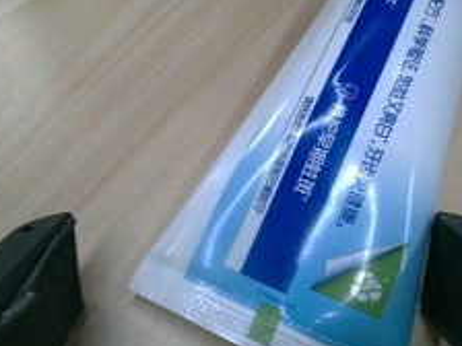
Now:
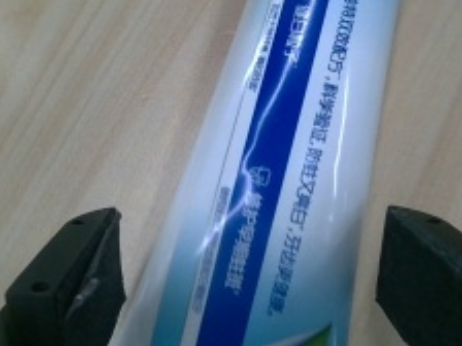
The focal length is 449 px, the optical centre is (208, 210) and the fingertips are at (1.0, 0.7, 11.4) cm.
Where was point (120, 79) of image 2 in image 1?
[211, 40]
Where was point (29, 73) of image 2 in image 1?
[124, 26]
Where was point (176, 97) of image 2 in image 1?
[263, 60]
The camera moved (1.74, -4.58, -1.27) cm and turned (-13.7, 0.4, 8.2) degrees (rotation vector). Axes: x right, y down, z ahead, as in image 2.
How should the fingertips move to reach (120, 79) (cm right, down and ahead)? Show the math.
In image 1: (211, 40)
Lens distortion: small
Without the rotation = (211, 40) rotated by (13.7, -0.4, -8.2) degrees = (172, -96)
Parallax in y = -96 - 79 = -175 px
Pixels from centre = -96 - 210 = -306 px
Depth = (focal length * move down - pixels from centre * move ahead) / parallax = (449 * (-4.58) - (-306) * (-1.27)) / (-175) = (-2056.42 - 388.62) / (-175) = -2445.04 / (-175) = 14.0 cm
Right of the camera = (x - centre x) * depth / focal length = (120 - 208) * 14.0 / 449 = -2.7 cm
Down from the camera = (y - centre y) * depth / focal length = (79 - 210) * 14.0 / 449 = -4.1 cm
From the fingertips = (right, down, depth) - fingertips = (-2.7, -4.1, 14.0) - (1.0, 0.7, 11.4) = (-3.7, -4.8, 2.6) cm
Is that point where the fingertips would close? no
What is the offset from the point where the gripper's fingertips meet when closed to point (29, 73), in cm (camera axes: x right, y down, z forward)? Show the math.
In image 1: (124, 26)
Lens distortion: small
Without the rotation = (124, 26) rotated by (13.7, -0.4, -8.2) degrees = (71, -99)
Parallax in y = -99 - 73 = -172 px
Pixels from centre = -99 - 210 = -309 px
Depth = (focal length * move down - pixels from centre * move ahead) / parallax = (449 * (-4.58) - (-309) * (-1.27)) / (-172) = (-2056.42 - 392.43) / (-172) = -2448.85 / (-172) = 14.2 cm
Right of the camera = (x - centre x) * depth / focal length = (29 - 208) * 14.2 / 449 = -5.7 cm
Down from the camera = (y - centre y) * depth / focal length = (73 - 210) * 14.2 / 449 = -4.3 cm
From the fingertips = (right, down, depth) - fingertips = (-5.7, -4.3, 14.2) - (1.0, 0.7, 11.4) = (-6.7, -5.0, 2.8) cm
Is that point where the fingertips would close? no
